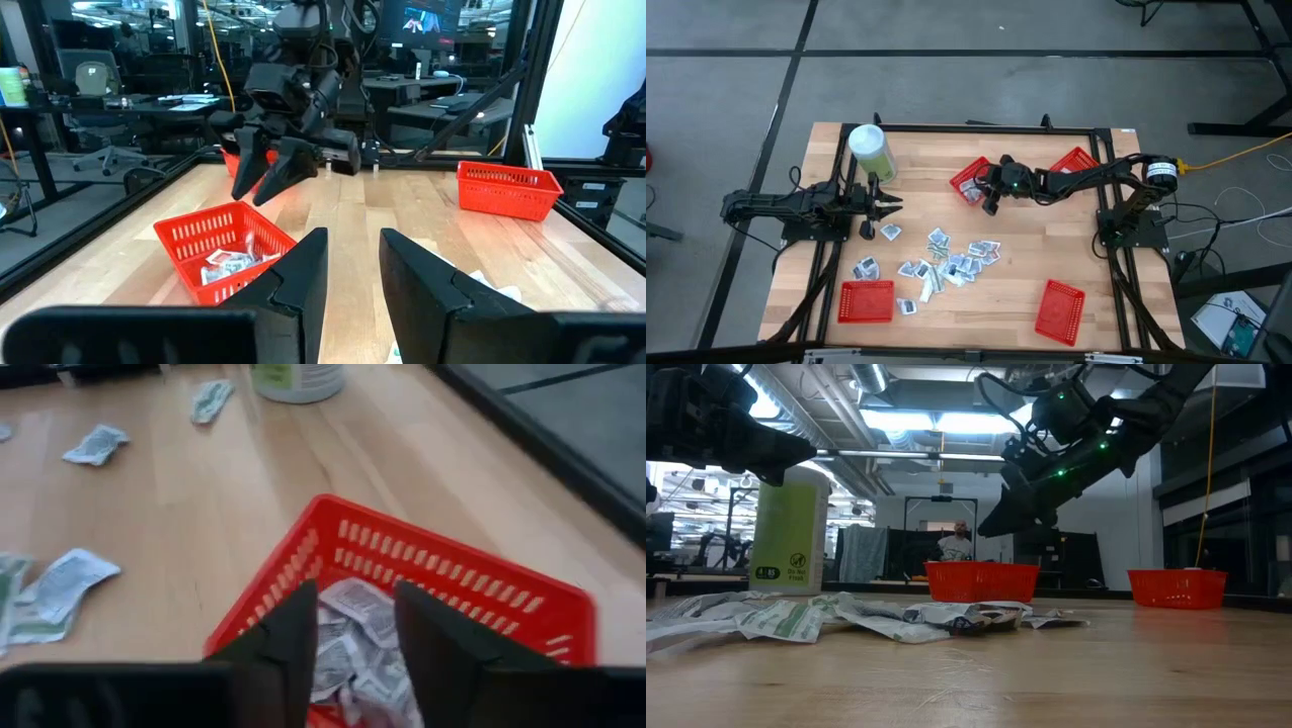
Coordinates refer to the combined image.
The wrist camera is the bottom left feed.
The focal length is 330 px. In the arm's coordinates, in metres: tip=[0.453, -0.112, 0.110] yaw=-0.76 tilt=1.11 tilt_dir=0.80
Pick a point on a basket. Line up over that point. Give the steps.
Basket: pixel (359, 629)
Spot straight below the gripper: (336, 696)
Offset right in the picture ~ 0.017 m
Offset up in the picture ~ 0.041 m
Picture right, in the arm's axes = (cos(yaw), sin(yaw)) = (cos(-0.76), sin(-0.76)) = (0.725, -0.689)
Picture up, in the arm's axes = (-sin(yaw), cos(yaw)) = (0.689, 0.725)
Move = offset right * picture right + offset up * picture up = 0.017 * (0.725, -0.689) + 0.041 * (0.689, 0.725) = (0.041, 0.018) m
New position = tip + move = (0.453, -0.112) + (0.041, 0.018) = (0.494, -0.094) m
Length of the move = sqrt(0.041**2 + 0.018**2) = 0.045 m
Lined up before moving (within 0.02 m)? 0.045 >= 0.02, so no
